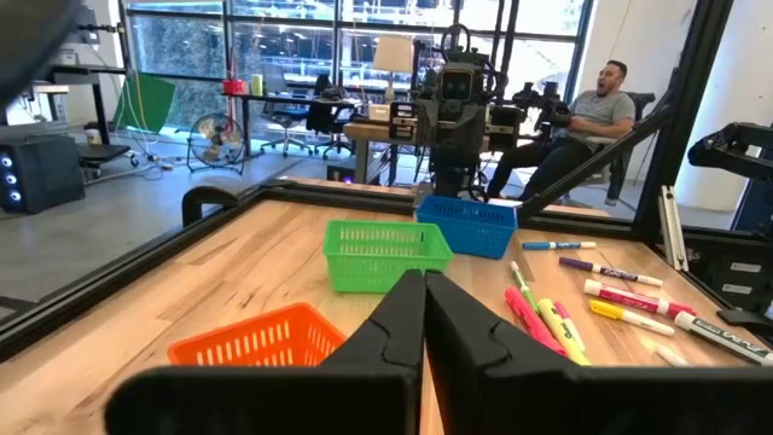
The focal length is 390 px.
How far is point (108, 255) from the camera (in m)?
2.291
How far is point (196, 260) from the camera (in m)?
0.525
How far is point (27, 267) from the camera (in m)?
2.096
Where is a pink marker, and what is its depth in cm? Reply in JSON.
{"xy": [650, 303], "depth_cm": 47.1}
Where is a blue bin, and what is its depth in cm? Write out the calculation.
Location: (478, 225)
Edge pixels: (418, 219), (511, 234)
Size in the image = √((511 - 418)² + (234 - 219)²) = 94 px
True size ≈ 13.8 cm
Depth = focal length · true size / size in the image = 390 · 13.8 / 94 = 57.3 cm
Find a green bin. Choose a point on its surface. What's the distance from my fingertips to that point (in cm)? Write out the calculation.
Where the fingertips would meet: pixel (425, 289), depth ≈ 11.0 cm
Green bin: pixel (375, 239), depth ≈ 56.2 cm
Forward = object depth - fingertip depth = 56.2 - 11.0 = 45.2 cm
Right of the fingertips ≈ -3.0 cm
Down from the fingertips ≈ 0.7 cm
Total distance = √(forward² + right² + down²) = √(45.2² + (-3.0)² + 0.7²) = 45.3 cm
